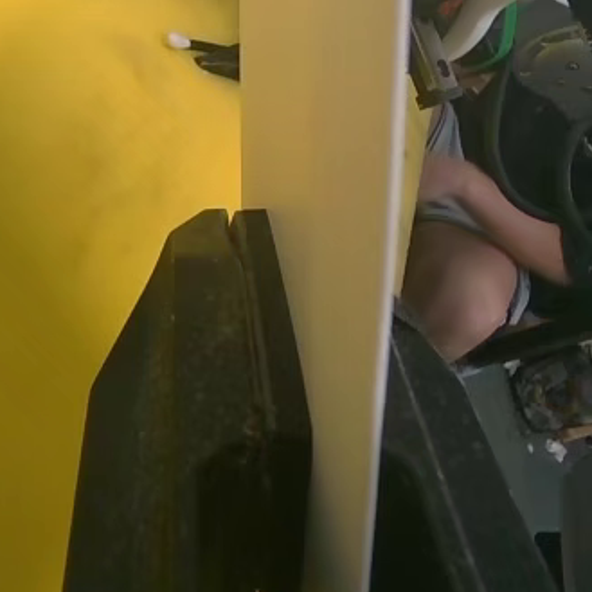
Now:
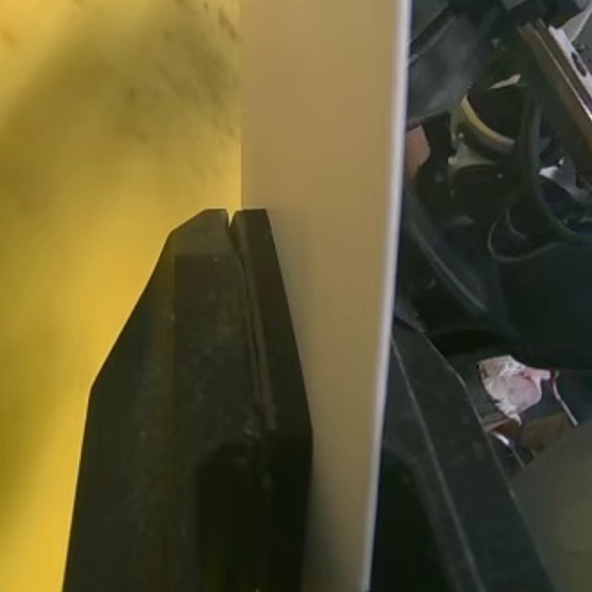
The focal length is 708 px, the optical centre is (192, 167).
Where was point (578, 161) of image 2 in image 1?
moved
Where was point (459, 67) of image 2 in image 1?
moved
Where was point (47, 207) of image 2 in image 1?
[161, 80]
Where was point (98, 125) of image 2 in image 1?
[211, 15]
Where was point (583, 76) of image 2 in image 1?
moved
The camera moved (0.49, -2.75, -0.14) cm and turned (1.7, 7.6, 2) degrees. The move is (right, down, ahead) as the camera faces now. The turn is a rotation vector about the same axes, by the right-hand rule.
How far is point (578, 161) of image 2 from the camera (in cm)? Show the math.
Same point in image 1: it moved, so can't triangulate
Depth ≈ 17.2 cm
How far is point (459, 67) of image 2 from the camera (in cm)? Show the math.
Same point in image 1: it moved, so can't triangulate
Depth ≈ 17.2 cm
